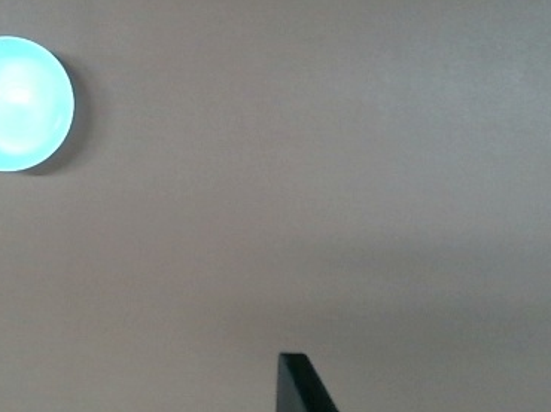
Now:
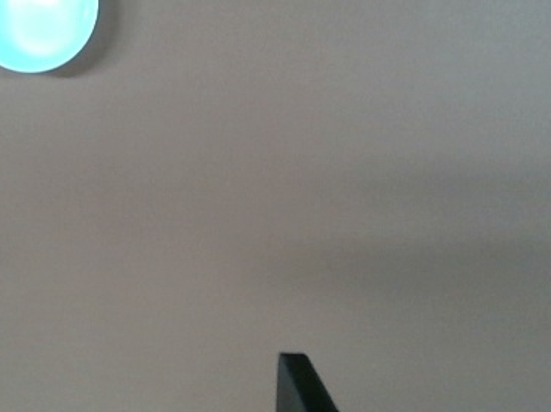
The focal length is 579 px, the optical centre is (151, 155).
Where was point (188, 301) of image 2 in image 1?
[153, 400]
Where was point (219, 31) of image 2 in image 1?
[187, 136]
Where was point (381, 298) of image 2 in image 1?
[342, 397]
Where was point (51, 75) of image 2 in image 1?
[26, 173]
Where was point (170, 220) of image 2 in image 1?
[136, 318]
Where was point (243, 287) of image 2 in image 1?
[208, 386]
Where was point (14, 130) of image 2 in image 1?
out of view
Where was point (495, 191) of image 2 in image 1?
[445, 291]
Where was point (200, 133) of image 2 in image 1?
[167, 232]
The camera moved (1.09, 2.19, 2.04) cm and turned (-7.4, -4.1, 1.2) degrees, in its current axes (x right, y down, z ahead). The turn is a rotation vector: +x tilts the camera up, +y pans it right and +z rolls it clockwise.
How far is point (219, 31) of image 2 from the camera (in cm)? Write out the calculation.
Match in image 1: (187, 136)
Lens distortion: small
With the camera's turn undone = (187, 136) rotated by (7.4, 4.1, -1.2) degrees = (228, 59)
Disparity in y = 59 - 31 = 28 px
Pixels from centre = 59 - 155 = -96 px
Depth = (focal length * move down - pixels from centre * move ahead) / disparity = (579 * 2.19 - (-96) * 2.04) / 28 = (1268.01 - (-195.84)) / 28 = 1463.85 / 28 = 52.3 cm
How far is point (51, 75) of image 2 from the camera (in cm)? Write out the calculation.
Match in image 1: (26, 173)
Lens distortion: small
With the camera's turn undone = (26, 173) rotated by (7.4, 4.1, -1.2) degrees = (68, 100)
Disparity in y = 100 - 75 = 25 px
Pixels from centre = 100 - 155 = -55 px
Depth = (focal length * move down - pixels from centre * move ahead) / disparity = (579 * 2.19 - (-55) * 2.04) / 25 = (1268.01 - (-112.2)) / 25 = 1380.21 / 25 = 55.2 cm
